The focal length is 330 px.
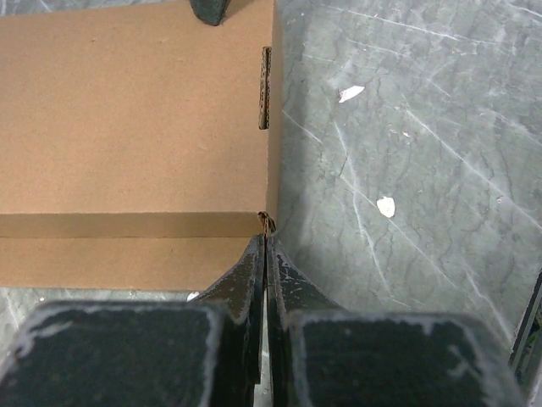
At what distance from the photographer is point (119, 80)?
0.17 metres

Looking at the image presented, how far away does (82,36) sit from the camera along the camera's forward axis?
0.19 m

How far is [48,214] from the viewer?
0.15m

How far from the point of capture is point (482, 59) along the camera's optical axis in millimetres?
189

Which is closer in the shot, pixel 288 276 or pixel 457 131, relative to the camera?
pixel 288 276

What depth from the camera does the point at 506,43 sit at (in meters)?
0.19

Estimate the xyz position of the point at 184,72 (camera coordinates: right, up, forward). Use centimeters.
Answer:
(-4.4, 6.8, 17.0)

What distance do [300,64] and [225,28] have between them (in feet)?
0.17

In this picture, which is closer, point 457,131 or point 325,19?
point 457,131

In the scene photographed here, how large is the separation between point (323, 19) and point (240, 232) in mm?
153

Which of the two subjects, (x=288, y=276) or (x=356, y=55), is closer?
(x=288, y=276)

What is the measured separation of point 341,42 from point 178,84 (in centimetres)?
10.6

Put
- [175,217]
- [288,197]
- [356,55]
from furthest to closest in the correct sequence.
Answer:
[356,55]
[288,197]
[175,217]

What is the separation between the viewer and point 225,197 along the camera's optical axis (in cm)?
14.3

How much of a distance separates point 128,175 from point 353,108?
0.410ft

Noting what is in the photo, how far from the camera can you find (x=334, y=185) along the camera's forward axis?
0.569 feet

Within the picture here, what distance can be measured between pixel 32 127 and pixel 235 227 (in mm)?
118

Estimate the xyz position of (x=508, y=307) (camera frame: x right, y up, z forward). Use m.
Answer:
(0.105, -0.045, 0.145)

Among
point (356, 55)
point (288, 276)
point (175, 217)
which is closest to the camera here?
point (288, 276)

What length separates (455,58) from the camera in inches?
7.53

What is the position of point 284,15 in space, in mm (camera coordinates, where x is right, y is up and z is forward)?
(9, 126, 218)

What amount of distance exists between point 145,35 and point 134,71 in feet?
0.08

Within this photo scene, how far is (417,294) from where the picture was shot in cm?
15.1
